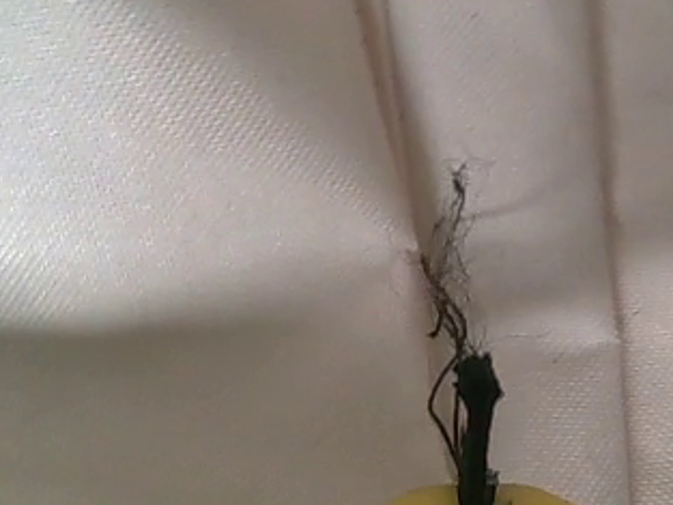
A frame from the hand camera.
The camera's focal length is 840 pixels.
Operator: Depth estimate for the spot at pixel (605, 263), please.
Robot: 145 mm
Operator: Find the distance between the spot at pixel (454, 493) and the camera.
Robot: 88 mm
Operator: How much distance separates the camera from the spot at pixel (235, 35)?
Robot: 138 mm
Operator: 110 mm: is the spot at pixel (663, 209) farther than that from the camera?
Robot: yes
